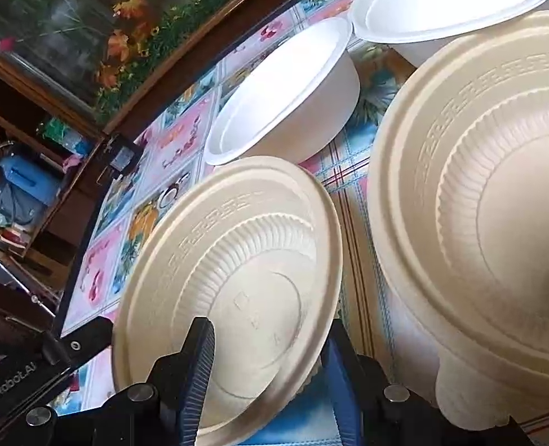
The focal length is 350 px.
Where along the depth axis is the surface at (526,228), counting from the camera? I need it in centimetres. 11.2 centimetres
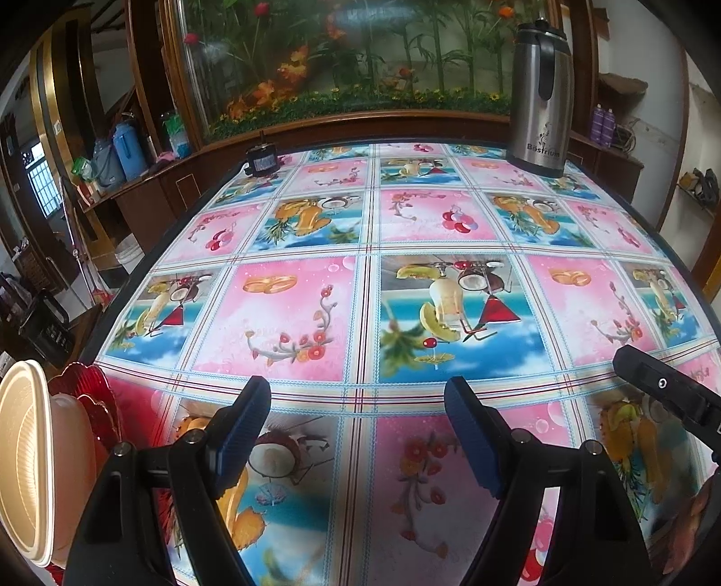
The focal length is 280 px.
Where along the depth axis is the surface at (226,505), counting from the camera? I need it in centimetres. 11.8 centimetres
